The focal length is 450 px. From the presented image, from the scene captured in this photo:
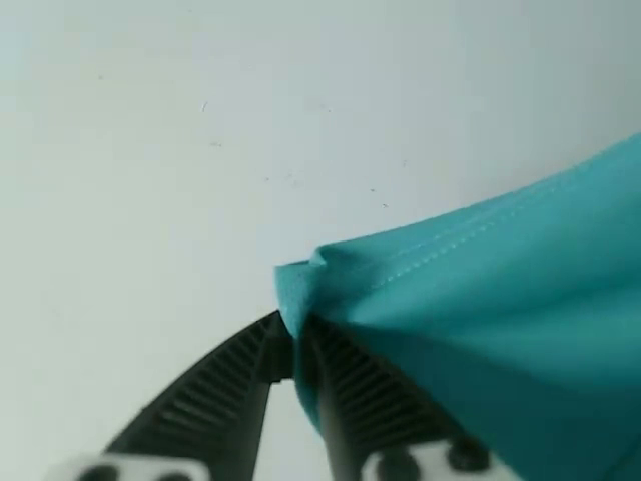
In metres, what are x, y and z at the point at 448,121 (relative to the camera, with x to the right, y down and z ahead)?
(0.076, -0.071, 0.267)

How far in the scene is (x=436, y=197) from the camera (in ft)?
0.900

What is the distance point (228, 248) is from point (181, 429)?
0.689 feet

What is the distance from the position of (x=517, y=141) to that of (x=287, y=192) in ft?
0.457

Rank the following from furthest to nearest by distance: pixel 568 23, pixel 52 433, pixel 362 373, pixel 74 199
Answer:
pixel 52 433 → pixel 74 199 → pixel 568 23 → pixel 362 373

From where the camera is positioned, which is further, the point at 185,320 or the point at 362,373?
the point at 185,320

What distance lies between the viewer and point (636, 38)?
9.91 inches

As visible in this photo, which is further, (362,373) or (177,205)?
(177,205)

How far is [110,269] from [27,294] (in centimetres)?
6.4

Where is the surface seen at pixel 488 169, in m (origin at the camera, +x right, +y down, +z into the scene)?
(0.101, -0.043, 0.270)

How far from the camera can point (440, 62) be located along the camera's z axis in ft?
0.863

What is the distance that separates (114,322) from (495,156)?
267 millimetres

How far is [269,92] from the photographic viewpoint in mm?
274

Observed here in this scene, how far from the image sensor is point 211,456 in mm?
80

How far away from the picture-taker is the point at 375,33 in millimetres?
265

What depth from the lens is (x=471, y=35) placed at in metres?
0.260

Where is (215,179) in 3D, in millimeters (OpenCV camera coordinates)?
(-65, -39, 284)

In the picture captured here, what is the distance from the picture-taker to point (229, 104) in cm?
27.7

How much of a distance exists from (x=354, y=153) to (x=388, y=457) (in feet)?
0.719

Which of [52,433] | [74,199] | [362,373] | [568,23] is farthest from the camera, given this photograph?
[52,433]

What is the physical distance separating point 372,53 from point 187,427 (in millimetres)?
238

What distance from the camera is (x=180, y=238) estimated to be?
292 millimetres
